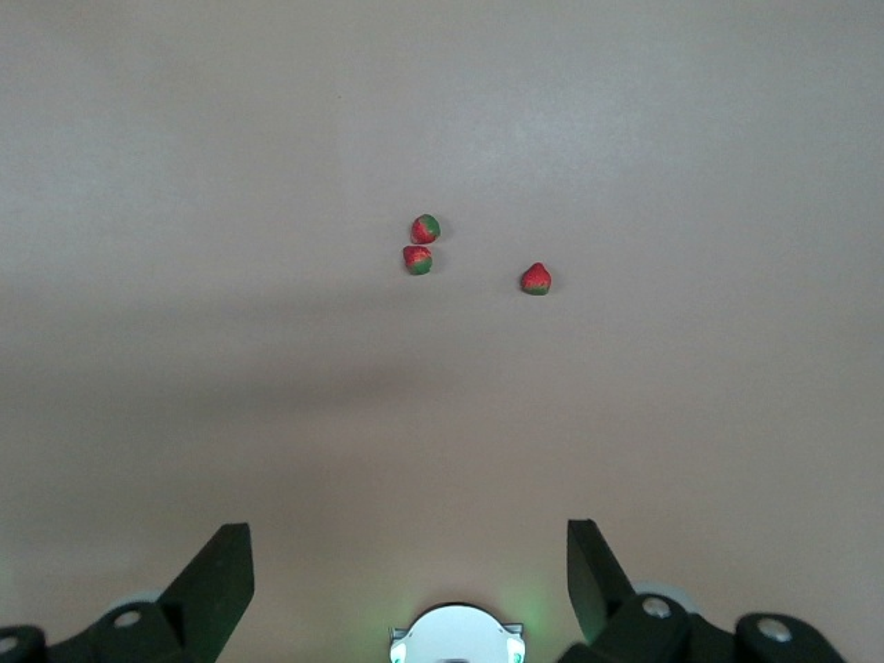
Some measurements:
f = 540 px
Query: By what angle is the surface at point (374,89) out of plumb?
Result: about 90 deg
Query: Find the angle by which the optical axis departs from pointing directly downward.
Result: about 15 deg
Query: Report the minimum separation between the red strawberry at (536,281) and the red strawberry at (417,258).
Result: about 105 millimeters
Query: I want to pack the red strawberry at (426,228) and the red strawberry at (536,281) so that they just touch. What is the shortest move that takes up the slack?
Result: about 107 millimeters
